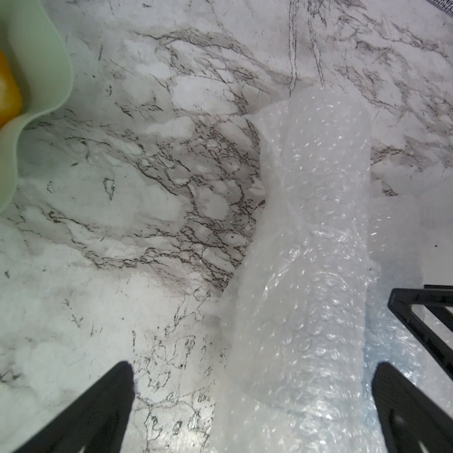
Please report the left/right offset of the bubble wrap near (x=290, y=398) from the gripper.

Right by 2.2 cm

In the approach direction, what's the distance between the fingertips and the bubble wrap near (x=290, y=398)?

2.1 cm

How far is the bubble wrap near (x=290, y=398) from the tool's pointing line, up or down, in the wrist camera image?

Down by 4.9 cm

